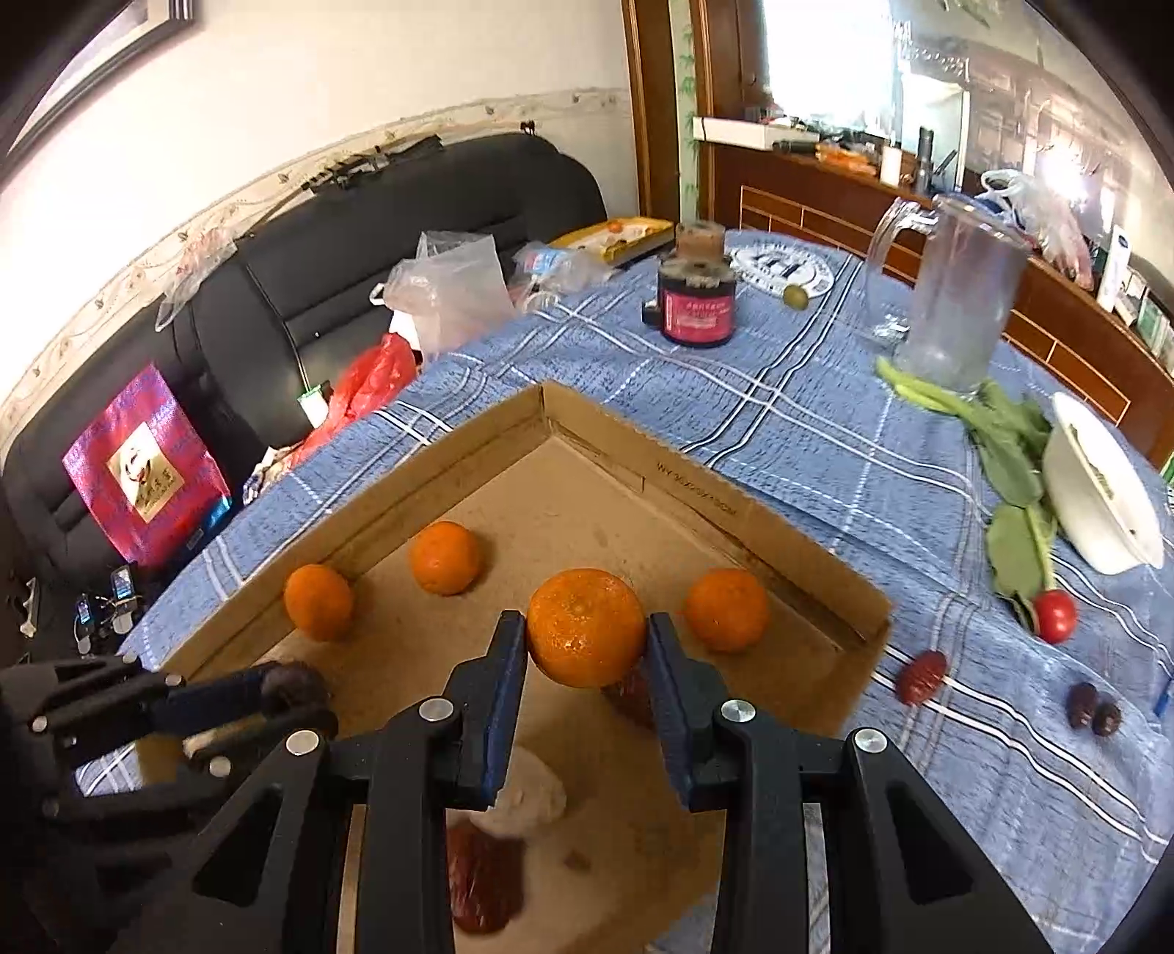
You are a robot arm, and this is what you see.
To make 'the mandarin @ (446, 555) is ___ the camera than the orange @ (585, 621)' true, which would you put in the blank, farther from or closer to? Farther from
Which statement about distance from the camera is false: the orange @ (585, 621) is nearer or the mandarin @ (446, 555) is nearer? The mandarin is nearer
